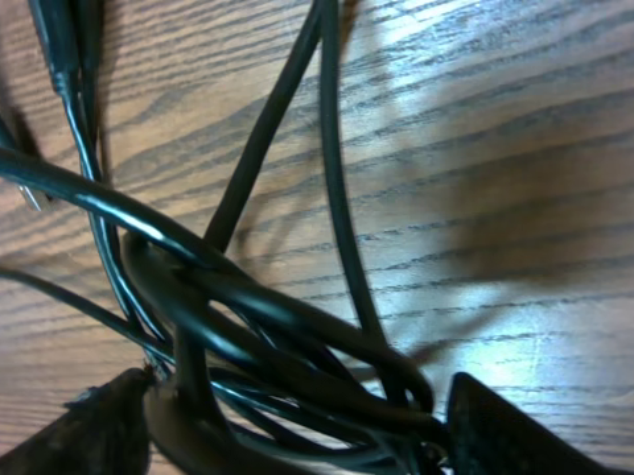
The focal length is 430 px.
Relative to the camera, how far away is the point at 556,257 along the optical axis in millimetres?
114

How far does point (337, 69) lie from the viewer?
112mm

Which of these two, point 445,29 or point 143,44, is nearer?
point 445,29

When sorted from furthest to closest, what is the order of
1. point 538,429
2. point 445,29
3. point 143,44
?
point 143,44 → point 445,29 → point 538,429

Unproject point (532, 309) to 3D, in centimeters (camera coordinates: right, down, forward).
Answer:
(6.0, 2.0, 12.0)

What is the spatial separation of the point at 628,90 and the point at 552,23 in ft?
0.075

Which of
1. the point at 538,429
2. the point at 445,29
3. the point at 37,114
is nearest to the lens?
the point at 538,429

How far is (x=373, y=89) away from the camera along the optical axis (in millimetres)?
113

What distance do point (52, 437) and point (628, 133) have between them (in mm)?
129

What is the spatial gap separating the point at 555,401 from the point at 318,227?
0.087 meters

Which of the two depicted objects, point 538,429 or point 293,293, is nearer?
point 538,429

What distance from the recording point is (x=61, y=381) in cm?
19.8

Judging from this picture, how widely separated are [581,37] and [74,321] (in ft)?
0.660

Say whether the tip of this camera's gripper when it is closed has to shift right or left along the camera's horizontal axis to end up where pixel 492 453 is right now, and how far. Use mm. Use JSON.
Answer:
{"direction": "right", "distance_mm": 33}

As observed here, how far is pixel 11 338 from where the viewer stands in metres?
0.199

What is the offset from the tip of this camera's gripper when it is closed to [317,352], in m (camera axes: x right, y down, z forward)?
(0.003, -0.011, -0.009)

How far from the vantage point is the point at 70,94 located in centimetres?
13.7

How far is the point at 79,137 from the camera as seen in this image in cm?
14.3

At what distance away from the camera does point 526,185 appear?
11.0 cm

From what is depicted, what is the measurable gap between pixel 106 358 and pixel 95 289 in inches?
1.32

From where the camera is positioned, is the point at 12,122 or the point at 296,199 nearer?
the point at 296,199

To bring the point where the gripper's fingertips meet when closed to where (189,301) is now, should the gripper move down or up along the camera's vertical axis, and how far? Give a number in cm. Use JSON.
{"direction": "up", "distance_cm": 2.4}

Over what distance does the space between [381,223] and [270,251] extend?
0.124ft

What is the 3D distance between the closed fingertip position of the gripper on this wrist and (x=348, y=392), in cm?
1.7

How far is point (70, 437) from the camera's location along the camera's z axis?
0.061 m

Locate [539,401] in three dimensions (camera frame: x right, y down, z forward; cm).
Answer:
(6.6, 4.9, 12.8)

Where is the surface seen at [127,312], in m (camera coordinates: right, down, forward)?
(-0.073, 0.029, 0.164)
